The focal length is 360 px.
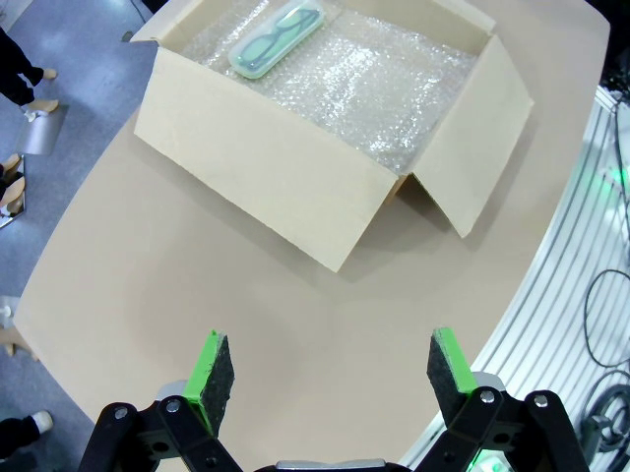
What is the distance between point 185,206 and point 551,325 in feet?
2.117

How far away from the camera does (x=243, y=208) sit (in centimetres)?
41.8

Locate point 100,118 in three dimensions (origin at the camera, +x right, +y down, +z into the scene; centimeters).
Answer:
(-107.6, -61.9, 149.6)

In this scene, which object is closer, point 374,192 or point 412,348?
point 374,192

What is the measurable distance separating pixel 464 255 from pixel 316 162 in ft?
0.730

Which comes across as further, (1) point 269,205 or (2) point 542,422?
(1) point 269,205

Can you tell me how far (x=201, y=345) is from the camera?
42.2 cm

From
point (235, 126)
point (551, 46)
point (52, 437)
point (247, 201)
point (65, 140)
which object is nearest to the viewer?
point (235, 126)

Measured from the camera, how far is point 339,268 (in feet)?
1.415

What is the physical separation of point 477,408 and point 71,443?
1.915 metres

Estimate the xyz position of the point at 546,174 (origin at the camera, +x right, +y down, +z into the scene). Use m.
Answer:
(0.339, -0.098, 0.439)

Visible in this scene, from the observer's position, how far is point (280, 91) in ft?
1.482

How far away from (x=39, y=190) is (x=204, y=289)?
1.687m

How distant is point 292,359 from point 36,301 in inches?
16.49

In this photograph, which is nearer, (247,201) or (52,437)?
(247,201)

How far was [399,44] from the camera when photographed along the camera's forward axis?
1.501 ft

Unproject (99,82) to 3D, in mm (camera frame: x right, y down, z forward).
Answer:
(-1158, -860, 1543)

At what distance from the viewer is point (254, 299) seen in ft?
1.409

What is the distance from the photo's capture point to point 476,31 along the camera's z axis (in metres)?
0.384

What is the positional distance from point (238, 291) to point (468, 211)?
11.46 inches

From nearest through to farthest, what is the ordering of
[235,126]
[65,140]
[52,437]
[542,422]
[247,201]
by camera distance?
[542,422] < [235,126] < [247,201] < [52,437] < [65,140]

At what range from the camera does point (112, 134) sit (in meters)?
1.471

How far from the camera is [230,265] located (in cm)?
43.7
